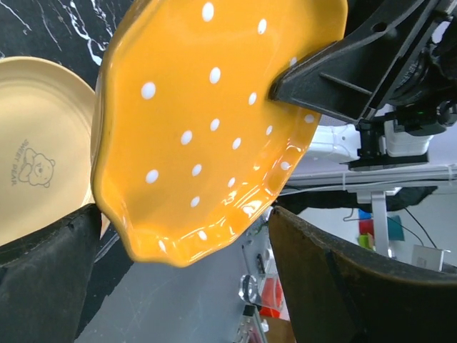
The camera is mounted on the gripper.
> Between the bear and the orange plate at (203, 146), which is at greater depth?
bear
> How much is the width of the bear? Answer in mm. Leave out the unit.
31
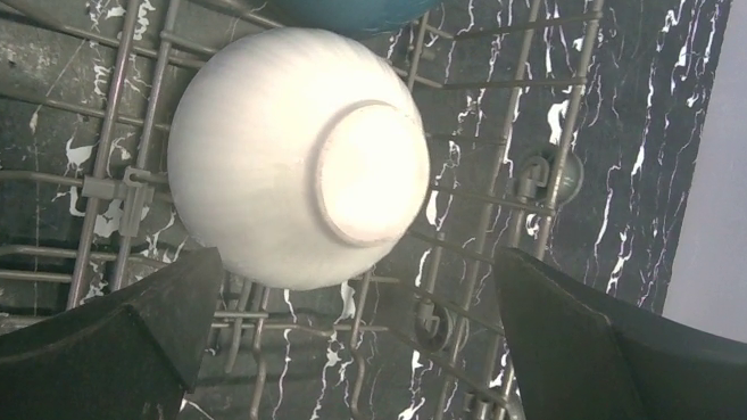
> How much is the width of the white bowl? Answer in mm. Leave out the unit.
101
